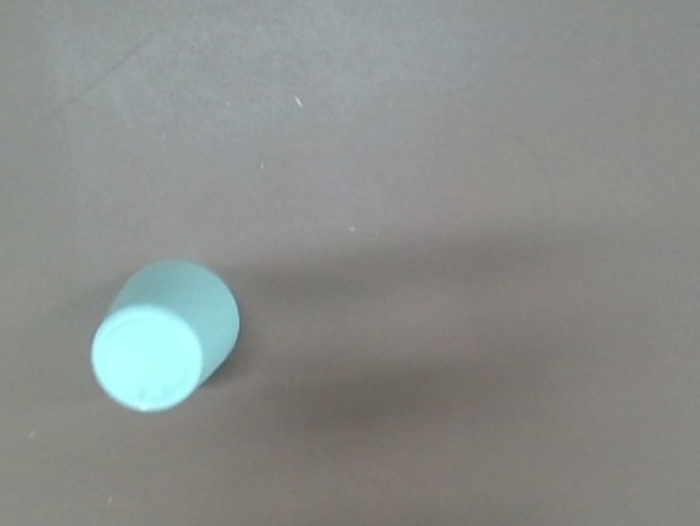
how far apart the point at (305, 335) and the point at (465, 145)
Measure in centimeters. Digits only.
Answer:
15.0
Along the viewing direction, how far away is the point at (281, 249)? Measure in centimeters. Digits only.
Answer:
42.4
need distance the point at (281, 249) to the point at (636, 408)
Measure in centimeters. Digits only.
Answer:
25.2
